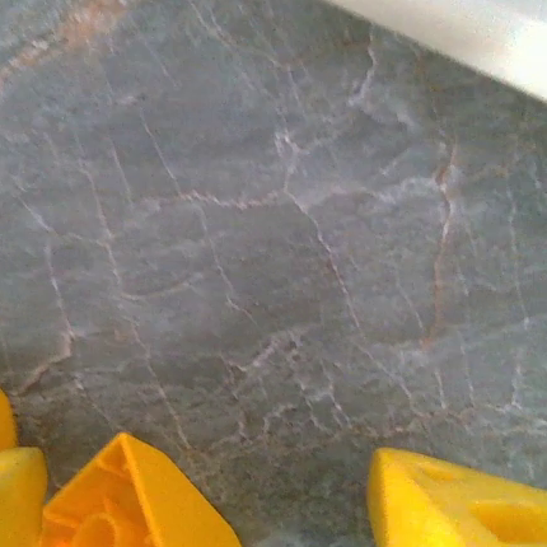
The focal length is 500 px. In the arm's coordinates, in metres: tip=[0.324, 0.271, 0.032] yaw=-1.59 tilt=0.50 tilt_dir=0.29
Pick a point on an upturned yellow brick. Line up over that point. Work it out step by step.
Upturned yellow brick: pixel (131, 526)
Where the gripper would land: (218, 450)
Offset right in the image ≈ -0.013 m
Offset up in the image ≈ -0.009 m
Image right, in the arm's axes = (cos(yaw), sin(yaw)) = (cos(-1.59), sin(-1.59)) = (-0.019, -1.000)
Image up, in the arm's axes = (-sin(yaw), cos(yaw)) = (1.000, -0.019)
Move = offset right × image right + offset up × image up = -0.013 × (-0.019, -1.000) + (-0.009) × (1.000, -0.019) = (-0.009, 0.013) m
Target = tip + move = (0.324, 0.271) + (-0.009, 0.013) = (0.315, 0.284) m
Length of the move = √((-0.009)² + 0.013²) = 0.016 m
Lined up before moving (within 0.02 m)? 0.016 < 0.02, so yes
